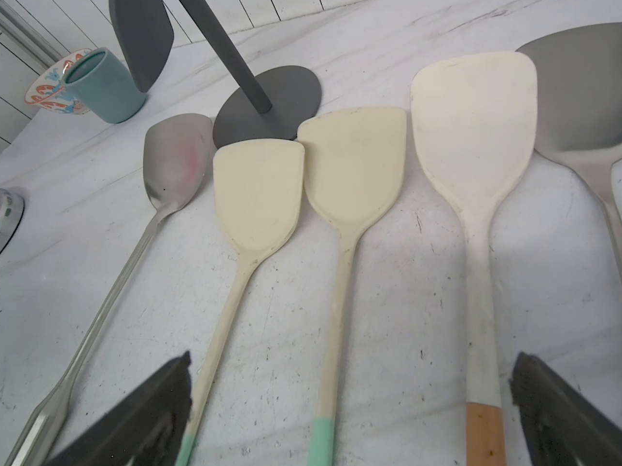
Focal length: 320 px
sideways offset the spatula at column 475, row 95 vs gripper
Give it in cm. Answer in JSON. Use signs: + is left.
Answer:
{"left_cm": -9.4}
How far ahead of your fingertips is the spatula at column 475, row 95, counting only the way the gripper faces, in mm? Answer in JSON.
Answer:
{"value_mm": 193}
